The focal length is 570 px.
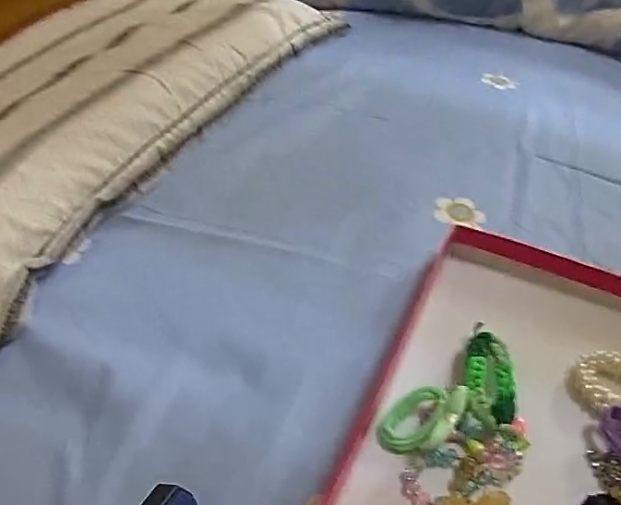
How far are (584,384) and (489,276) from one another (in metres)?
0.12

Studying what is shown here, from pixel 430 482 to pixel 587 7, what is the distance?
0.84 metres

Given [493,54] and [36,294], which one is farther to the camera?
[493,54]

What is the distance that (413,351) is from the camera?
0.36 m

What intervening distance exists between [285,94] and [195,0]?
24.9 cm

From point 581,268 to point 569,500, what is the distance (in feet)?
0.64

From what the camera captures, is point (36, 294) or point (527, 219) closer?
point (36, 294)

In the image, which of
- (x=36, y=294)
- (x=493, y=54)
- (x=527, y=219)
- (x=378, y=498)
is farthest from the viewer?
(x=493, y=54)

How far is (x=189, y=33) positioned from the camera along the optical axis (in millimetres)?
649

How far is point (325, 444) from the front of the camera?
1.014 ft

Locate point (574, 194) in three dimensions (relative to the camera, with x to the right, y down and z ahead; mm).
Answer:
(255, -63, 516)

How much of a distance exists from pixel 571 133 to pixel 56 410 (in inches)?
23.39

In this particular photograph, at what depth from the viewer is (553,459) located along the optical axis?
297 mm

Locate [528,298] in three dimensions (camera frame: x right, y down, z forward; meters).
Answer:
(0.163, 0.033, 0.406)

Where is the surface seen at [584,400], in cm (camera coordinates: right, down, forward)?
(17.6, 9.5, 33.0)

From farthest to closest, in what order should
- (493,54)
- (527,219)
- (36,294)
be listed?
(493,54)
(527,219)
(36,294)

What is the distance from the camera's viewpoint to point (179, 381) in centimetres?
34.3

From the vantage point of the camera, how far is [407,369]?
351 millimetres

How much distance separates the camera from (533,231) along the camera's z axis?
0.47 metres

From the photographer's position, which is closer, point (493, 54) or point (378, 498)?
point (378, 498)

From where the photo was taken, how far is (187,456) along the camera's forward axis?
30.0 centimetres

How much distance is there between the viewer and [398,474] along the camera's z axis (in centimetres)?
29.2

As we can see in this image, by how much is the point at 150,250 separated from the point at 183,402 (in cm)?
15.3
